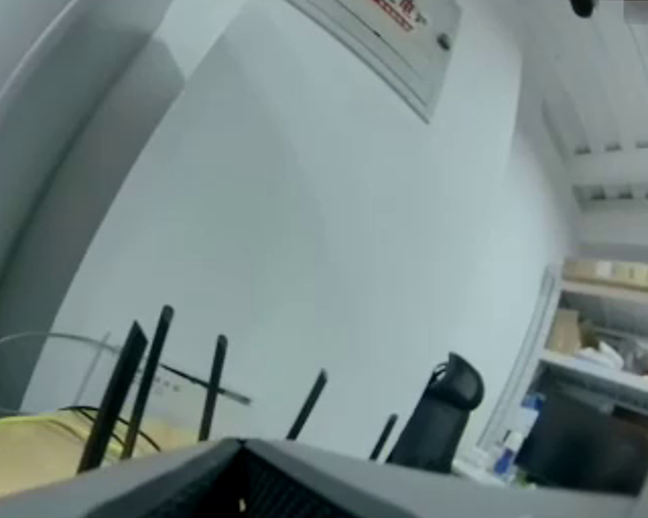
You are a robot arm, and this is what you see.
Query: Checking: how far is point (147, 261) from my camera right now (millimetres)? A rough figure will do.
Result: about 430 millimetres
Query: Checking: how far is point (368, 417) from my camera right now (millimetres)? A rough figure will do.
Result: about 705 millimetres
Query: Checking: how far is point (208, 287) from my camera right now (millimetres)? A rough figure will do.
Result: about 488 millimetres
Query: Checking: how far is point (248, 458) from my camera right now (millimetres)? A rough figure will do.
Result: about 88 millimetres
